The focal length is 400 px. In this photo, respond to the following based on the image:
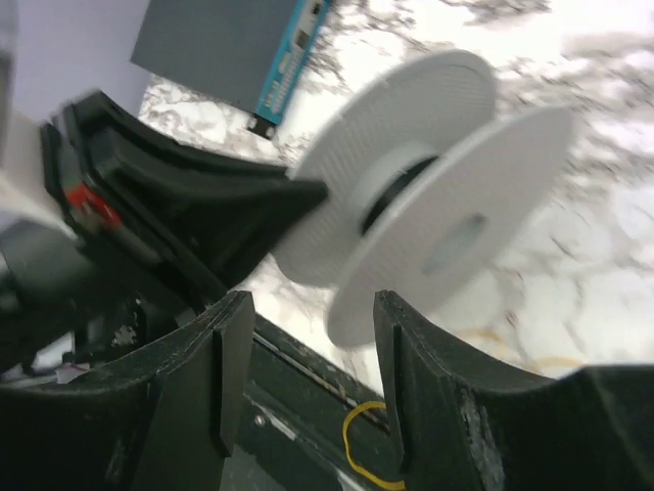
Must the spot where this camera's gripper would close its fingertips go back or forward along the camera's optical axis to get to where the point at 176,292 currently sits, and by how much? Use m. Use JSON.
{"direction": "forward", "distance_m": 0.037}

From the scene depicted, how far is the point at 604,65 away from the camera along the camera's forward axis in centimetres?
31.3

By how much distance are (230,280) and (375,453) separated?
0.272 m

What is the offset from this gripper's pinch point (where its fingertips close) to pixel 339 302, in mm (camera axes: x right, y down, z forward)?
(11, 9, 64)

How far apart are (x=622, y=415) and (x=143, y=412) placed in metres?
0.061

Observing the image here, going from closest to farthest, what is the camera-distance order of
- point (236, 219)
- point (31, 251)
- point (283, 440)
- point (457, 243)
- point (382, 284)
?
point (31, 251) < point (236, 219) < point (382, 284) < point (457, 243) < point (283, 440)

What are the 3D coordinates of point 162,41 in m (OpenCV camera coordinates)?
(-0.232, -0.287, 0.552)

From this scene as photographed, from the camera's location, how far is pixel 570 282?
1.033 ft

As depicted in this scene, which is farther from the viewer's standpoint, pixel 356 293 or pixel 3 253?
pixel 356 293

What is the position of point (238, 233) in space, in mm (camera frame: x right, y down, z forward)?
(-47, -7, 206)

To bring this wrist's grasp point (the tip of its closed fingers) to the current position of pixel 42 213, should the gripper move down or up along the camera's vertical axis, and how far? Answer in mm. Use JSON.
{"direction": "up", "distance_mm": 31}

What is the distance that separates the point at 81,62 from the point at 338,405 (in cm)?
61.1

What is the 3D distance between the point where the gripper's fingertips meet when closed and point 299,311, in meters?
0.306

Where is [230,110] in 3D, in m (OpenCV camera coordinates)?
(-0.132, -0.182, 0.533)

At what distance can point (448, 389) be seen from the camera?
63mm

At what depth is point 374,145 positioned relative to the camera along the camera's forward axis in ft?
0.766

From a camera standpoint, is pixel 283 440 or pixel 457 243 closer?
pixel 457 243

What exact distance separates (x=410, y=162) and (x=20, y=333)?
21.4 centimetres

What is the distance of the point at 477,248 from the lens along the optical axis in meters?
0.256

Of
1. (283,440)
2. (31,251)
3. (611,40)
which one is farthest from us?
(283,440)

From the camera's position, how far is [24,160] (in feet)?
0.449

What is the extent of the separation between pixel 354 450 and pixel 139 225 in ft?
1.118

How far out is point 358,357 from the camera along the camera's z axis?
1.340 ft

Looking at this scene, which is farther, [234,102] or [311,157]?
[234,102]

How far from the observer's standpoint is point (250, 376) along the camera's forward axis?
482mm

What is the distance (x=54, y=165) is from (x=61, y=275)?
0.152ft

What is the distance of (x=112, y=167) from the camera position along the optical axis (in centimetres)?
14.2
